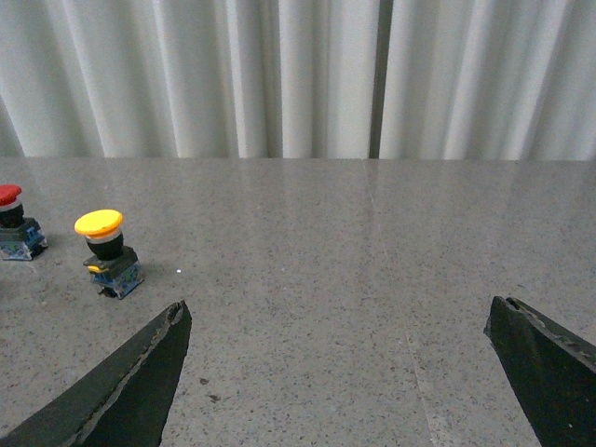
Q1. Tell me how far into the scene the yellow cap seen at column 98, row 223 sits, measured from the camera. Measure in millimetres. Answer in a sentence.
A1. I'd estimate 314 millimeters.

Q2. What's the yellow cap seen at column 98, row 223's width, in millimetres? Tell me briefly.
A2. Roughly 36 millimeters.

